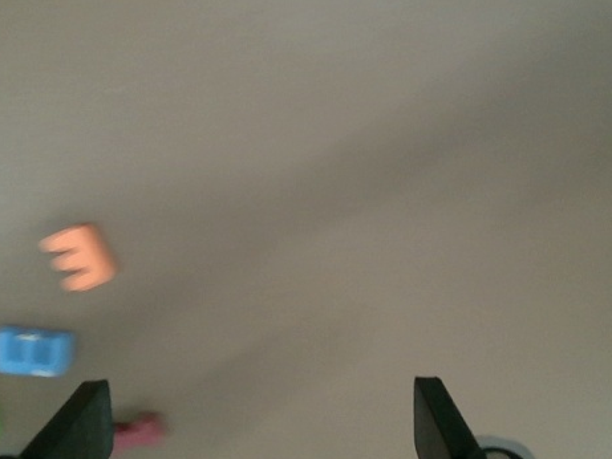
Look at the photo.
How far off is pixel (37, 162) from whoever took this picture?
10.0in

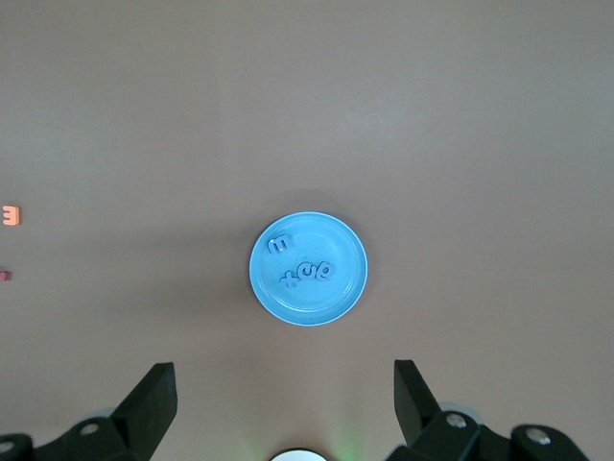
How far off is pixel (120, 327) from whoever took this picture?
25.9in

